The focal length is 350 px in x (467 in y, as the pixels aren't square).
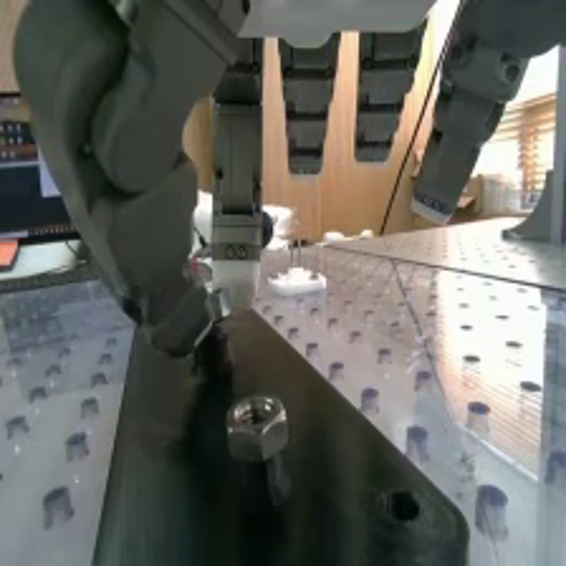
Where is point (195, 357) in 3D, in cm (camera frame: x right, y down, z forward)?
(-3.5, 2.2, 13.5)

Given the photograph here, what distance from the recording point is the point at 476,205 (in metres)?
2.755

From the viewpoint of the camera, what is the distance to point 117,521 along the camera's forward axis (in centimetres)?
7.2

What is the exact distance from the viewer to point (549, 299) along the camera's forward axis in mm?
201

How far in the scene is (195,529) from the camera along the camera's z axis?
6.9cm

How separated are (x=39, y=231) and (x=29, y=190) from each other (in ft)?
0.289

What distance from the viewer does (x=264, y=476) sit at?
73mm

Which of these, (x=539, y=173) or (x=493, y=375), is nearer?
(x=493, y=375)

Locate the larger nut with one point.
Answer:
[223,304]

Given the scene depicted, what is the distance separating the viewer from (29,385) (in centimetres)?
16.1

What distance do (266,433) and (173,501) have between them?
26 millimetres

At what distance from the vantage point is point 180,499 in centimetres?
7.7

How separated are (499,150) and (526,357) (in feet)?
10.695

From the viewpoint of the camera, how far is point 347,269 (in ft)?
1.116

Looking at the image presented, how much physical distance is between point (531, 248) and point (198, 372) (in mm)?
365

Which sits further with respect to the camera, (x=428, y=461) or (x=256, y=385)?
(x=256, y=385)

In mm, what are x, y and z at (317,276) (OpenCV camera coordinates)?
(25, -3, 281)

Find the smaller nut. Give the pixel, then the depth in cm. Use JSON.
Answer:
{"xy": [256, 430], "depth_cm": 7.0}

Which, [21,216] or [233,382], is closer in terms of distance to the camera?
[233,382]
